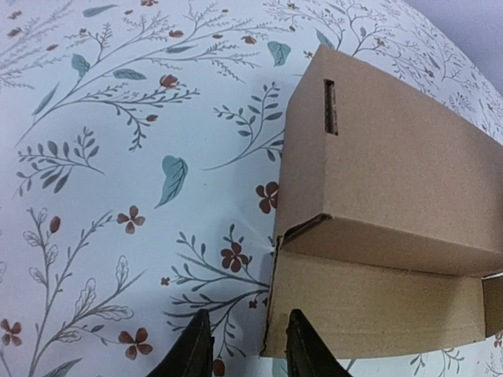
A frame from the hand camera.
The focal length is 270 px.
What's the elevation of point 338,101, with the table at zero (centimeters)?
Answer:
approx. 5.3 cm
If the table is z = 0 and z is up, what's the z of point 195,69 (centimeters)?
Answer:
approx. 0.0 cm
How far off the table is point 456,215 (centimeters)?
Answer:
approx. 5.0 cm
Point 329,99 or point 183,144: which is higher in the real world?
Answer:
point 329,99
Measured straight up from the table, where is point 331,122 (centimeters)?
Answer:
approx. 5.2 cm
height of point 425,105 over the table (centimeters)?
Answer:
approx. 5.4 cm
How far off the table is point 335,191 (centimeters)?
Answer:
approx. 5.1 cm
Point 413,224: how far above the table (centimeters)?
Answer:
approx. 5.0 cm
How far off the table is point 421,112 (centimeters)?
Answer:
approx. 5.4 cm
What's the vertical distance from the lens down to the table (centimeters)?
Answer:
approx. 11.8 cm
